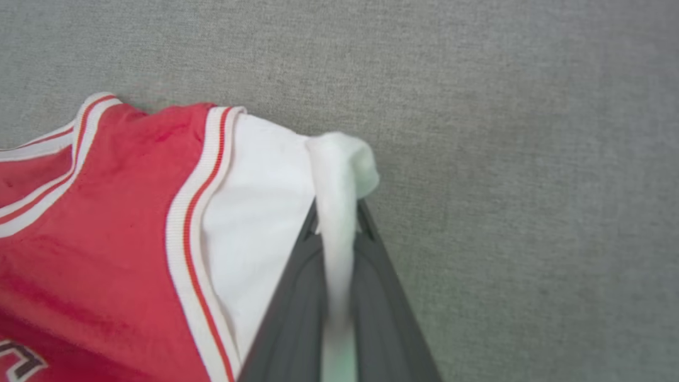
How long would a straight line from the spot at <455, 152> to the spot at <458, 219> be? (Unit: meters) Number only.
0.031
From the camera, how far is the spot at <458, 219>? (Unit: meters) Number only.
0.138
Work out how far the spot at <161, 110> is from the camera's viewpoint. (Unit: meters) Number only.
0.147
